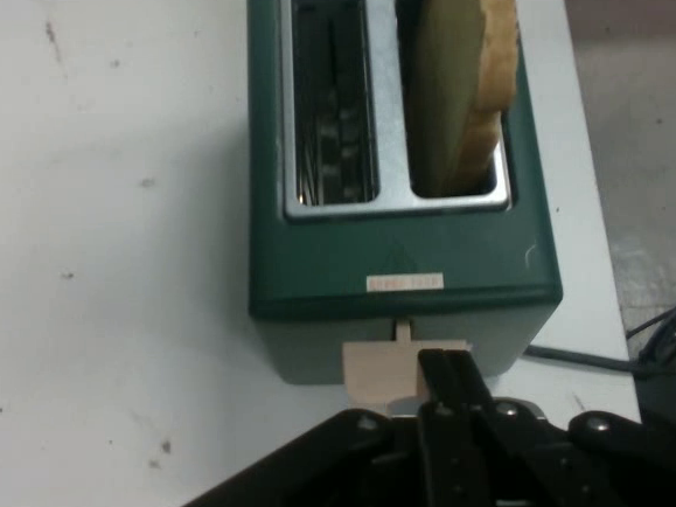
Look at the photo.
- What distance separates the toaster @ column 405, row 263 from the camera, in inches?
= 10.9
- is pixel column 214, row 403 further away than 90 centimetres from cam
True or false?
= False
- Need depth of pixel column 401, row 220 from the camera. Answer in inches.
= 11.1
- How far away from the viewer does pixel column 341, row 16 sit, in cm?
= 36.2
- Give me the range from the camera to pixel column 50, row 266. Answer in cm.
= 46.0
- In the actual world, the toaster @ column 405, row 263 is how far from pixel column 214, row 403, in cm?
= 19.8
